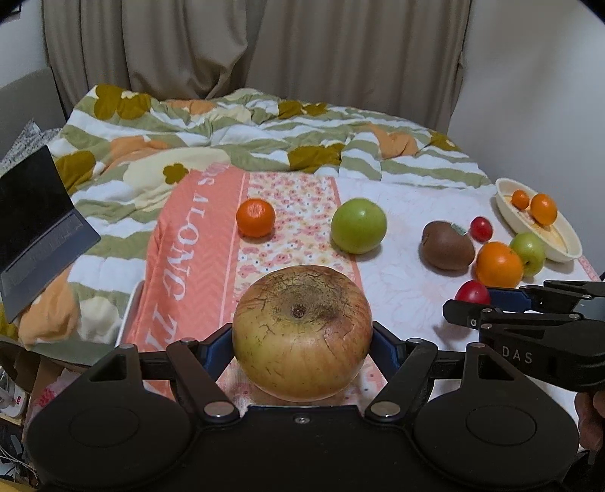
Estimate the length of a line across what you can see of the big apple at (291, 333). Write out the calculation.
Actual size ≈ 6.2 cm
Endpoints: (233, 337), (372, 329)
Size in the image = √((372 - 233)² + (337 - 329)²) = 139 px
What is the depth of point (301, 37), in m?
1.016
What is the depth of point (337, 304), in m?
0.122
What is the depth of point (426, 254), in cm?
25.9
